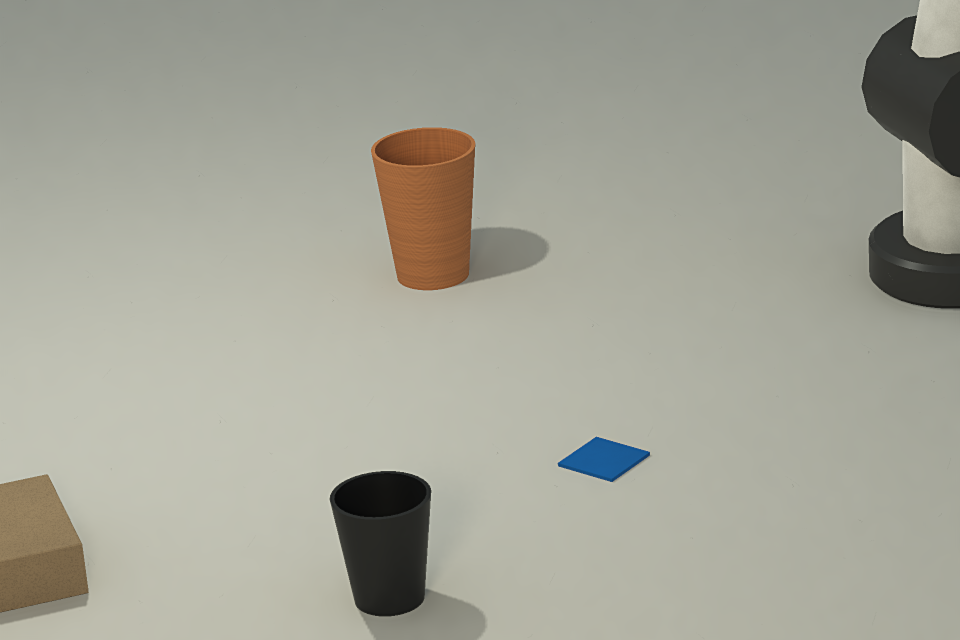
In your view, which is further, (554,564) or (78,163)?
(78,163)

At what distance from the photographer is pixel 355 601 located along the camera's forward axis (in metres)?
2.055

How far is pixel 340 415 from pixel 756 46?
796mm

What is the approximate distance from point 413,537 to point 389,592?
0.042 meters

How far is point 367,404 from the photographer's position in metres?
2.323

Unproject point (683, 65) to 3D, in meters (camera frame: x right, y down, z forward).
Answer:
(0.186, -0.232, 2.911)

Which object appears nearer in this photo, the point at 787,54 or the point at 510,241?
the point at 510,241

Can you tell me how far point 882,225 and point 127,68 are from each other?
851 mm

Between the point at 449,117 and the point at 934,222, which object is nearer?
the point at 934,222

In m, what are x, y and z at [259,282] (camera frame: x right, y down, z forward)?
(-0.175, -0.030, 2.533)

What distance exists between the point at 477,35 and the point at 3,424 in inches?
33.24

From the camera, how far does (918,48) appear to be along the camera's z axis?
7.774 ft

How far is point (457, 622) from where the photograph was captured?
203.1cm

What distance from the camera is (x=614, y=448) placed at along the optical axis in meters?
2.228

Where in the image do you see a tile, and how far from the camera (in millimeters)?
(604, 459), 2214 millimeters

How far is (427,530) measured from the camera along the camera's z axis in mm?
2034

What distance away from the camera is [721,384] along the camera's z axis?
91.12 inches

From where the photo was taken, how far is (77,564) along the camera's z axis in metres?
2.085
